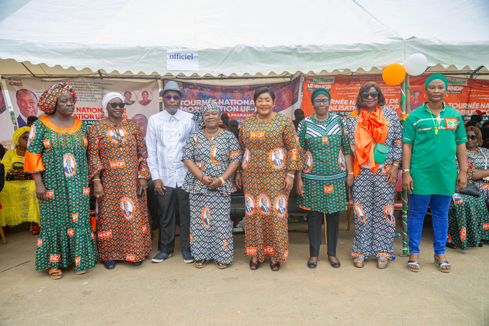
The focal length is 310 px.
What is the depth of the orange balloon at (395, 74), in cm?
373.0
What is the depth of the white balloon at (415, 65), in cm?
363.3
